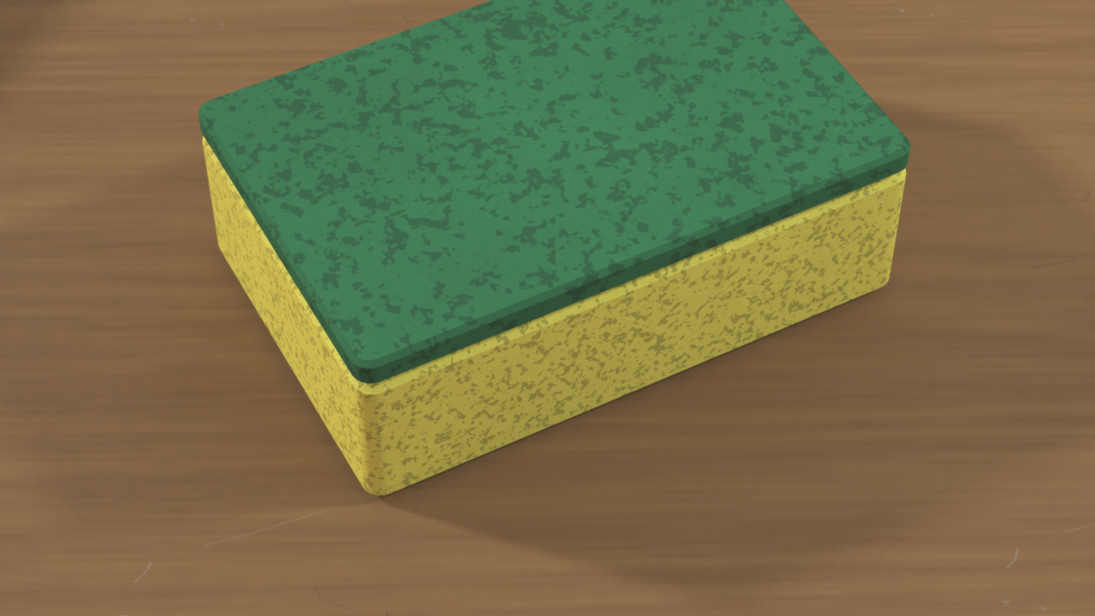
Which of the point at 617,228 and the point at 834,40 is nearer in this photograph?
the point at 617,228

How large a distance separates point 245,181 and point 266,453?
5.0 cm

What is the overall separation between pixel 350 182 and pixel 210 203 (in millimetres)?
60

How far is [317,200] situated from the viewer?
1.403ft

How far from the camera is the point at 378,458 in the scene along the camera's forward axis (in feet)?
1.384

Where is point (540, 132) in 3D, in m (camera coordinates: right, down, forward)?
(-0.001, -0.032, 0.439)

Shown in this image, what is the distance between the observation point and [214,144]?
440 mm

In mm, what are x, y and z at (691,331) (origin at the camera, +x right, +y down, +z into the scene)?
(27, 4, 442)

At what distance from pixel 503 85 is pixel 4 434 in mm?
113

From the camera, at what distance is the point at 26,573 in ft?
1.383

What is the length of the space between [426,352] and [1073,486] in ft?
0.402

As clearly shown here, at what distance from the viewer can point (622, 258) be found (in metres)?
0.418

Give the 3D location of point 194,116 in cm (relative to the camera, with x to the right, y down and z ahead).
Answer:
(-7.4, -4.0, 49.7)

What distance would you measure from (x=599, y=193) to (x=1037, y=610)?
107mm

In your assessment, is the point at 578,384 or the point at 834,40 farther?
the point at 834,40

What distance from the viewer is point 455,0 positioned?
0.521m

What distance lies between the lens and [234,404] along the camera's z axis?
0.447 m

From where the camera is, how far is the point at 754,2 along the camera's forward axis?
1.518ft

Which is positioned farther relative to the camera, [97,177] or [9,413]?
[97,177]

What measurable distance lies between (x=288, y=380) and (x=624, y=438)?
0.213 ft

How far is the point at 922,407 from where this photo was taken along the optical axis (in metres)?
0.446
